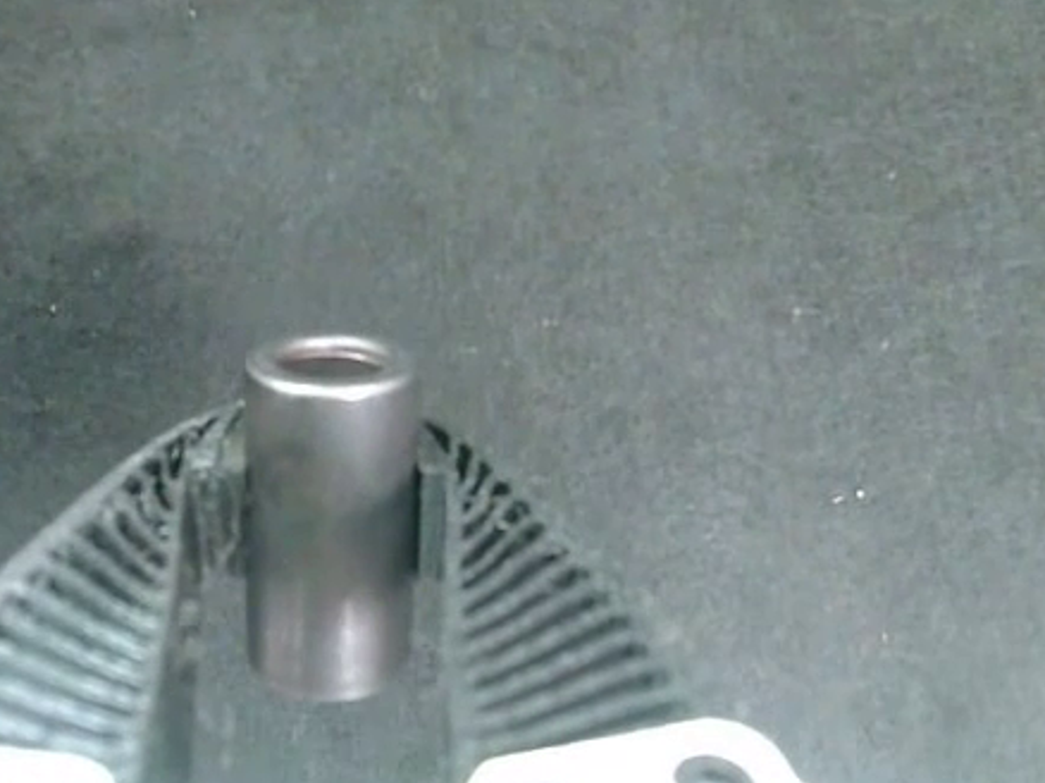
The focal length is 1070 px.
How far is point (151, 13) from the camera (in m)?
0.211
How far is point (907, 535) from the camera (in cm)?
19.4
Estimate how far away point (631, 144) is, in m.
0.204
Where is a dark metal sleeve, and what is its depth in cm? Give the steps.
Position in the image: (325, 523)
Endpoints: (244, 518), (416, 518)
Apparent size = 416 - 244 = 172 px
Physical size: about 1.9 cm
Distance from the camera = focal length * physical size / apparent size = 1070 * 1.9 / 172 = 11.8 cm
